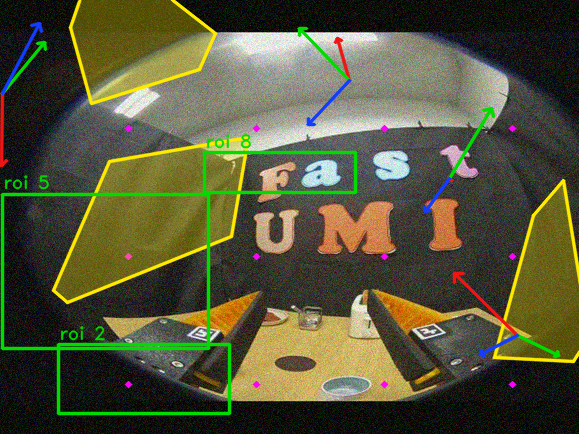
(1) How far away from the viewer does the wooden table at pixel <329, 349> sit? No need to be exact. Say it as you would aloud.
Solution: Forty-eight centimetres
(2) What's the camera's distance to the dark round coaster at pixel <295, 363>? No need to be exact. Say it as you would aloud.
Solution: Forty centimetres
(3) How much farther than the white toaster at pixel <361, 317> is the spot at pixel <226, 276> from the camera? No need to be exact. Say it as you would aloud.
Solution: Eighty-nine centimetres
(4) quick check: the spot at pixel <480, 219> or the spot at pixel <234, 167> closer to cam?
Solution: The spot at pixel <480, 219>
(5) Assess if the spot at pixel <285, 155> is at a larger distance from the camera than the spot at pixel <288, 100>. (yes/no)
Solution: No
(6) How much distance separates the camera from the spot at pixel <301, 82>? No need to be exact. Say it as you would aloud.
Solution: One hundred sixty-seven centimetres
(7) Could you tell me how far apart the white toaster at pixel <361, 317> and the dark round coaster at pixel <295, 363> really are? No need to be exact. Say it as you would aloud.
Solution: Twenty-six centimetres
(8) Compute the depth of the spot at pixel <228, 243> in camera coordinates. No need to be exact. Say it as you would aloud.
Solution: One hundred forty-eight centimetres
